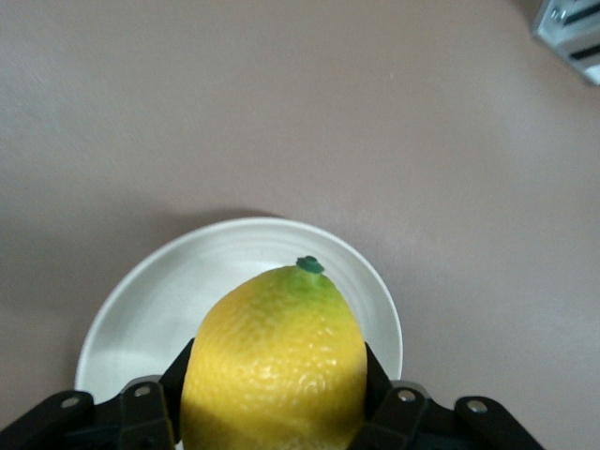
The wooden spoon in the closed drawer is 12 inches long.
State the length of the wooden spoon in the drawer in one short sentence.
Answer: The wooden spoon is 12 inches long.
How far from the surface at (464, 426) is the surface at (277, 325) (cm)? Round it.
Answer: 6
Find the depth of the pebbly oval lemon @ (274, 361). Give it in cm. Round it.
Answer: 11
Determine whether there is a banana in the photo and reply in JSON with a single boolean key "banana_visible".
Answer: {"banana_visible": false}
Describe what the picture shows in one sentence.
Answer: A yellow lemon with a green tip sits between black gripper fingers, with a white plate behind it on a plain beige-grey surface.
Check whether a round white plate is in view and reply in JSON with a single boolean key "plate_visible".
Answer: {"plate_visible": true}
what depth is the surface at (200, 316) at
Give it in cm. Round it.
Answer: 22
